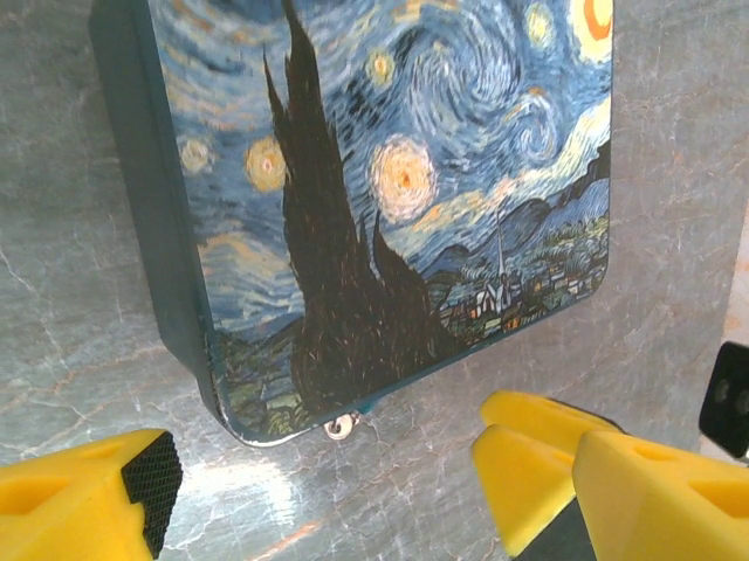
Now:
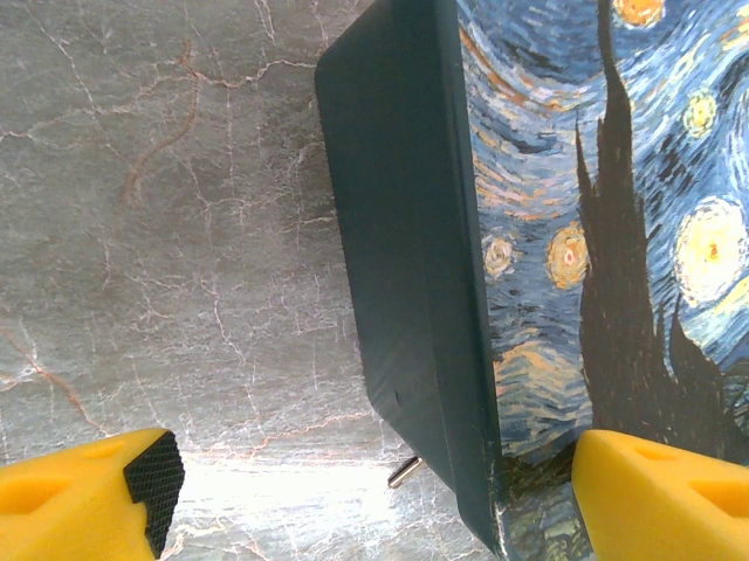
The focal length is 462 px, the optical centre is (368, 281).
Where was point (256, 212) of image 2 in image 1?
[37, 150]
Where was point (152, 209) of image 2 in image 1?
out of view
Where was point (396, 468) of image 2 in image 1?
hidden
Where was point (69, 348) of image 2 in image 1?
out of view
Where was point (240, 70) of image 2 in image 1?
out of view
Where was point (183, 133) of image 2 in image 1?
out of view
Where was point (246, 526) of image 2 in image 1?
hidden
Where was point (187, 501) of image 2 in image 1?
out of view
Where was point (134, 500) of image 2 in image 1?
on the gripper
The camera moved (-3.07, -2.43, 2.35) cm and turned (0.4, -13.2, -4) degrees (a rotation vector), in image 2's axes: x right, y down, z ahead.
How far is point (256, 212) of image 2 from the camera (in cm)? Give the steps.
Same point in image 1: (37, 150)
Lens distortion: small
Corrected for the turn = (37, 150) rotated by (-0.4, 13.2, 4) degrees = (186, 152)
Shift in x = 186 − 256 = -70 px
Pixels from centre = 186 − 368 = -182 px
Depth = (focal length × move right − pixels from centre × move ahead) / shift = (462 × (-3.07) − (-182) × 2.35) / (-70) = (-1418.34 − (-427.7)) / (-70) = -990.64 / (-70) = 14.2 cm
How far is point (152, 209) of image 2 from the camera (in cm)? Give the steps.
Same point in image 1: out of view, so can't triangulate
Depth ≈ 12.4 cm
